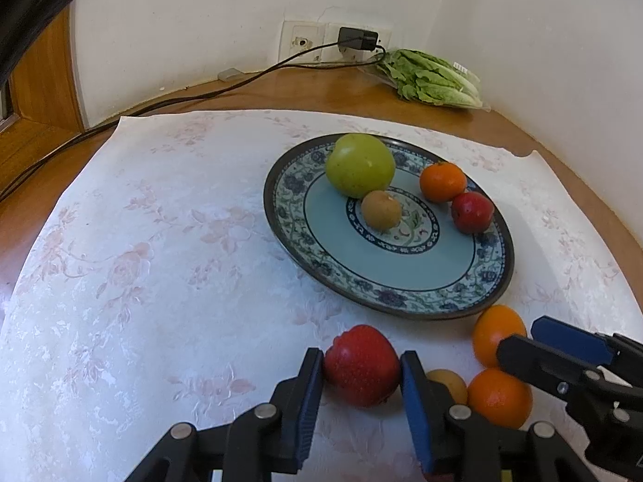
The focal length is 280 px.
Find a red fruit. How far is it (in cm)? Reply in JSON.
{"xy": [361, 362], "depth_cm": 10.3}
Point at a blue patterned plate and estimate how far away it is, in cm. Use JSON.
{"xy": [421, 270], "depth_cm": 16.8}
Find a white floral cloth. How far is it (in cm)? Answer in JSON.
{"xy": [158, 305], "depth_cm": 11.9}
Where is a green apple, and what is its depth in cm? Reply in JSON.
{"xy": [359, 168], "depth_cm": 16.2}
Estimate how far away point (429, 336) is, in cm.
14.9
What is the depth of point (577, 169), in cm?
45.4
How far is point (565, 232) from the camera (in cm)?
25.6
